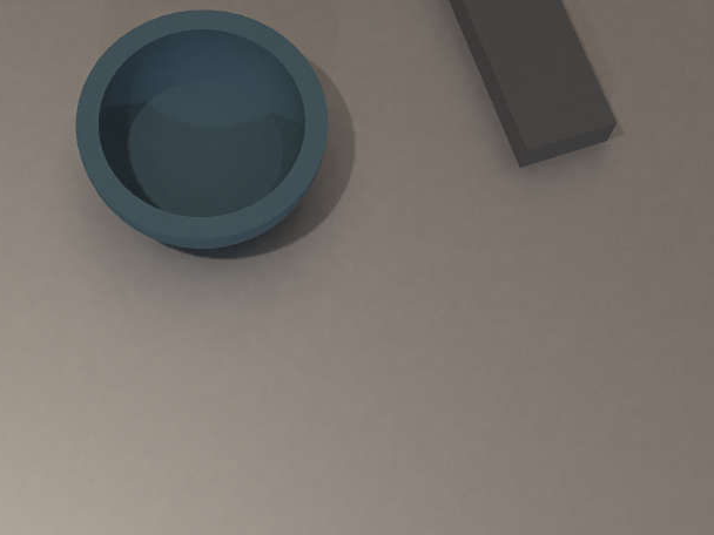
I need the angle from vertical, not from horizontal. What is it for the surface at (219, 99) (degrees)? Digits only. 90
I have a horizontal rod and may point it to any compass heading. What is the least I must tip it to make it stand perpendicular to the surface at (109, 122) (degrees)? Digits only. 15
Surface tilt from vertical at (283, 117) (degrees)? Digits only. 27
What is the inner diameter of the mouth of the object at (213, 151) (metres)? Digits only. 0.045
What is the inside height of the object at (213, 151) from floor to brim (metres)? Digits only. 0.016
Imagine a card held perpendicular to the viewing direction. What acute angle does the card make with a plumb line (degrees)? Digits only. 70
